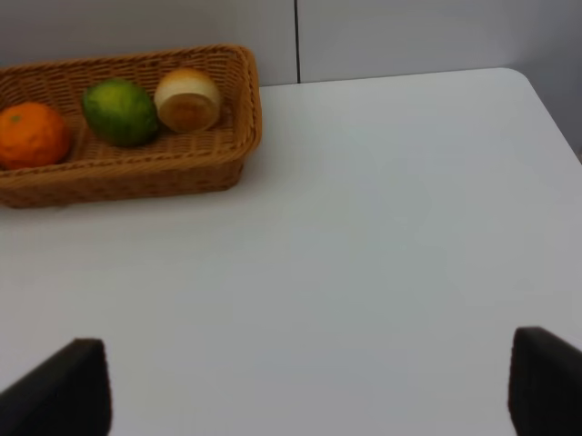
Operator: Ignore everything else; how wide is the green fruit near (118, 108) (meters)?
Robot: 0.068 m
